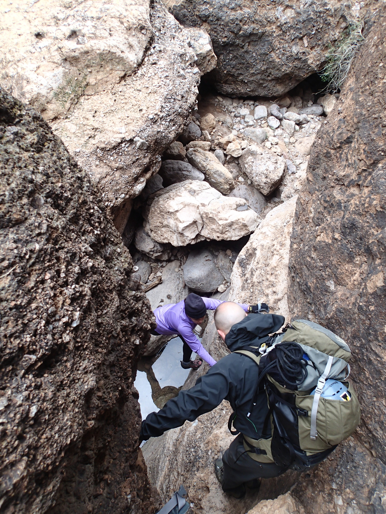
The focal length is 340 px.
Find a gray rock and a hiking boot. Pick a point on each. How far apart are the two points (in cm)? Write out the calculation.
Gray rock: at (211, 169), depth: about 326.7 cm
Hiking boot: at (219, 475), depth: about 186.7 cm
Gap across the image: about 202.7 cm
Depth gap = 326.7 - 186.7 = 140.0 cm
Straight-line distance = sqrt(gap across the image^2 + depth gap^2) = sqrt(202.7^2 + 140.0^2) = 246.3 cm
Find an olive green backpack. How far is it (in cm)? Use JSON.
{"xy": [295, 399], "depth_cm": 121.7}
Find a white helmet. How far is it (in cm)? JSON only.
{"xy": [335, 390], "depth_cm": 119.3}
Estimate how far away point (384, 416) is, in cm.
134.0
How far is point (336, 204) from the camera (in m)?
1.611
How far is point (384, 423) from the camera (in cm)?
134.0
